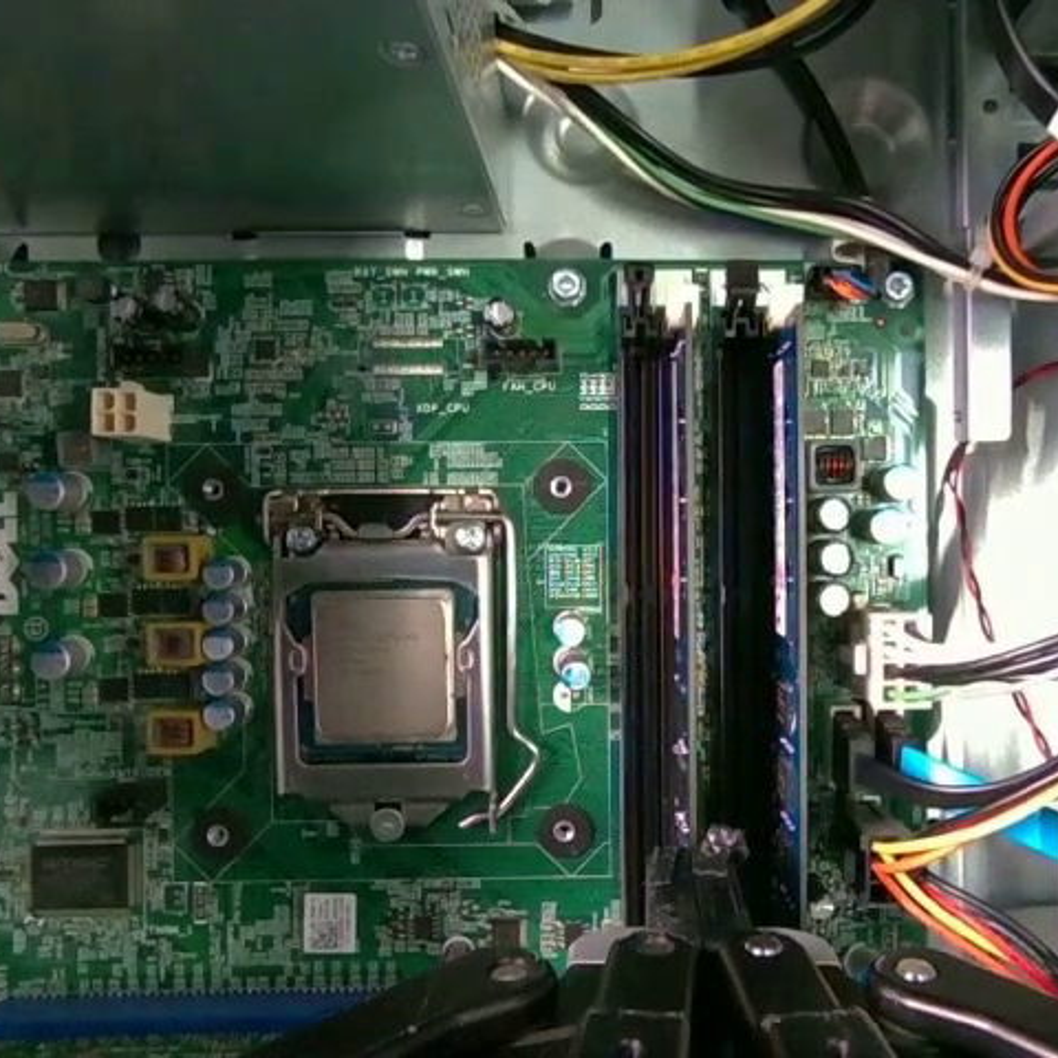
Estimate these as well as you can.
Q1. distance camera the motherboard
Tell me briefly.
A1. Roughly 7.4 inches from the viewpoint.

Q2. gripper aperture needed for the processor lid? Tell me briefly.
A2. Something like 1.2 inches.

